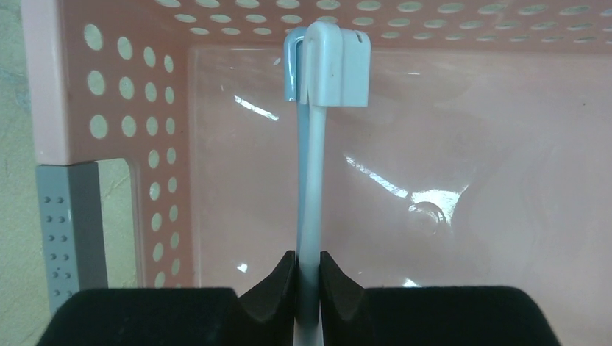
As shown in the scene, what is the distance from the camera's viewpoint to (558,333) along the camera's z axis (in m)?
0.185

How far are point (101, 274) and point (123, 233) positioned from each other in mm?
85

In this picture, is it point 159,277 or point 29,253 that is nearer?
point 159,277

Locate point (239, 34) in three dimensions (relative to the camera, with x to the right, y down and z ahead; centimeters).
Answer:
(-3.1, -6.6, 15.2)

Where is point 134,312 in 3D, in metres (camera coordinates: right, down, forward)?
(-0.017, 0.014, 0.032)

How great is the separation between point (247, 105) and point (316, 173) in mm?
85

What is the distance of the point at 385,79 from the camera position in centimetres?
16.9

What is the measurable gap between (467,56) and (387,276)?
0.423 ft

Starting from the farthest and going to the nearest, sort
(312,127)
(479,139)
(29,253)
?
(29,253) → (479,139) → (312,127)

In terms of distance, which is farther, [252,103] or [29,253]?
[29,253]

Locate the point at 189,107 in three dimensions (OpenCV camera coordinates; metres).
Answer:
(-0.063, -0.035, 0.173)

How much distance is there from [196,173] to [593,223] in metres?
0.226

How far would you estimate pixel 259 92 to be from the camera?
0.565ft

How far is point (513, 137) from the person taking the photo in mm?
170

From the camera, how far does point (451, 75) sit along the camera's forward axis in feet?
0.547

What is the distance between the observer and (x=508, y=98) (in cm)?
16.7

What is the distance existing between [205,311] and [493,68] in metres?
0.185

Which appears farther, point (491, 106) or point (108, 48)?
point (491, 106)

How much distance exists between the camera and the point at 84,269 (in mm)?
107

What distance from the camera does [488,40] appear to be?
14.9cm

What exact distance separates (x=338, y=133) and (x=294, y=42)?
2.91 inches

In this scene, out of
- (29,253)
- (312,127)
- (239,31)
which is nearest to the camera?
(312,127)

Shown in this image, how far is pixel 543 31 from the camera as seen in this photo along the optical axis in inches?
5.26
